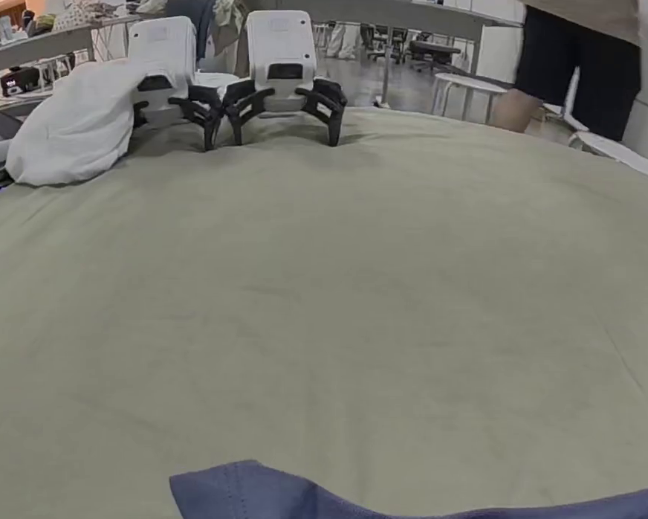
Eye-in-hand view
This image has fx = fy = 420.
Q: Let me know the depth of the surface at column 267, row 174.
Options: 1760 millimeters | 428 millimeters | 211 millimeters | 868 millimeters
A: 428 millimeters
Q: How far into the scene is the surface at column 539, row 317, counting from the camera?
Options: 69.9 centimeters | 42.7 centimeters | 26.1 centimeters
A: 26.1 centimeters
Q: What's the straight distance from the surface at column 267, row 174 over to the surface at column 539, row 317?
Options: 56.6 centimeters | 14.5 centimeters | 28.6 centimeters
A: 28.6 centimeters
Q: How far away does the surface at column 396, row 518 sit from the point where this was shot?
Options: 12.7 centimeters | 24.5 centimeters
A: 12.7 centimeters
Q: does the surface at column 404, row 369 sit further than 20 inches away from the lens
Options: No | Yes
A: No
